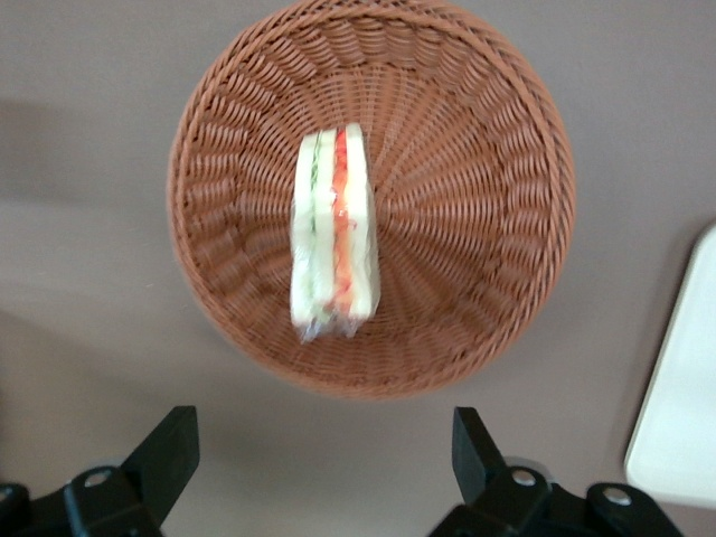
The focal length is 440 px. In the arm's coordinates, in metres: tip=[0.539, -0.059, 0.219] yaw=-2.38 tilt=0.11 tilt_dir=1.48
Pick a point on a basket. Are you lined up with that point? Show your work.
Basket: pixel (459, 118)
Spot straight below the gripper: (353, 320)
Offset right in the picture ~ 0.073 m
Offset up in the picture ~ 0.127 m
Picture right, in the arm's axes = (cos(yaw), sin(yaw)) = (cos(-2.38), sin(-2.38)) = (-0.724, -0.690)
Picture up, in the arm's axes = (-sin(yaw), cos(yaw)) = (0.690, -0.724)
Move = offset right * picture right + offset up * picture up = 0.073 * (-0.724, -0.690) + 0.127 * (0.690, -0.724) = (0.035, -0.142) m
Goal = tip + move = (0.539, -0.059) + (0.035, -0.142) = (0.574, -0.201) m
Distance to move = sqrt(0.035**2 + (-0.142)**2) = 0.146 m
Lined up (within 0.02 m)? 0.146 >= 0.02, so no
